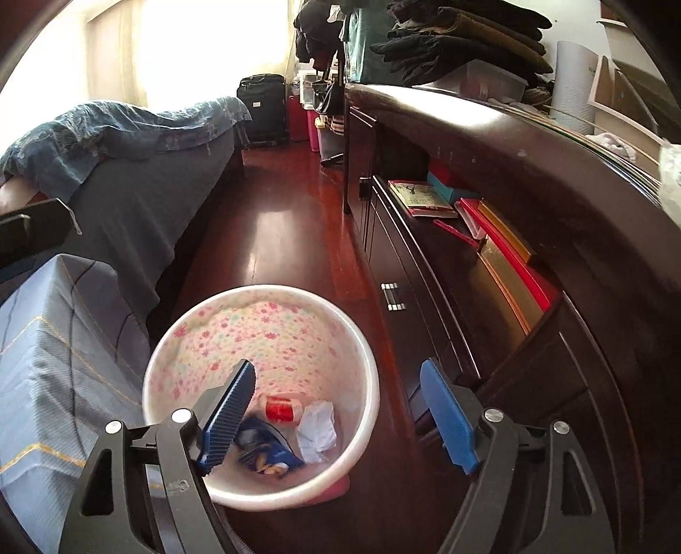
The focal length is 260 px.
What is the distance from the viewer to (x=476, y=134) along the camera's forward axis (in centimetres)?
21.0

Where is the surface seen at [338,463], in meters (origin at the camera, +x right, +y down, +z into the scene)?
(0.001, 0.122, 0.158)

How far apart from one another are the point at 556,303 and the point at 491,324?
18.2 cm

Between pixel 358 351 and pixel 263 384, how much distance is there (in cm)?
24.6

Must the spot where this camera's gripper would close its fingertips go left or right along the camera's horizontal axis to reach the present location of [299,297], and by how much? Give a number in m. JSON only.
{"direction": "left", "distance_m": 0.040}

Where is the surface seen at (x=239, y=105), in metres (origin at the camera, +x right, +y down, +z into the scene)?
(-0.670, -1.294, 1.370)

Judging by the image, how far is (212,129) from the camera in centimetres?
98.3

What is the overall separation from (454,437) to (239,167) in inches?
81.78

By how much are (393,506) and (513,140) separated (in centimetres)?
65.0

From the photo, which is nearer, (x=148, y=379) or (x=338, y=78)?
(x=148, y=379)

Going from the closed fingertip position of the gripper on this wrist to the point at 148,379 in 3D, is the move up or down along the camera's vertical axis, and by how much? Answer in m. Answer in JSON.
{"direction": "down", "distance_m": 0.047}

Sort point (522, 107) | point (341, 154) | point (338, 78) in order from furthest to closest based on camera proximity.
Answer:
point (341, 154), point (338, 78), point (522, 107)

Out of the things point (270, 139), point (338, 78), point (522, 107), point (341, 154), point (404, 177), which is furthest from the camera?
point (270, 139)

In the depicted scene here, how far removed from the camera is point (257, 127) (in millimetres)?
1995

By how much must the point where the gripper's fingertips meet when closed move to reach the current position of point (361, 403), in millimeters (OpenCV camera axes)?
(21, 61, 85)

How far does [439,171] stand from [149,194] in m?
0.83

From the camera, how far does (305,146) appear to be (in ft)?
7.01

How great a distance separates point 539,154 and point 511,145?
0.04 metres

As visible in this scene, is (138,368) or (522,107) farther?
(138,368)

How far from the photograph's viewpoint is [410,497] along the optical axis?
427 mm

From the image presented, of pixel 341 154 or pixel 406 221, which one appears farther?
pixel 341 154

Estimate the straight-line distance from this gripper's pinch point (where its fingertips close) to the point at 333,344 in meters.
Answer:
0.16

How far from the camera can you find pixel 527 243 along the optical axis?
26.1 centimetres

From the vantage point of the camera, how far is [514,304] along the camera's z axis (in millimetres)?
352

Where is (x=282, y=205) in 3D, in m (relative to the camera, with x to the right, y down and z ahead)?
(-0.288, -0.466, 1.319)

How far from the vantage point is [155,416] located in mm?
173

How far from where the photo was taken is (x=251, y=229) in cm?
115.2
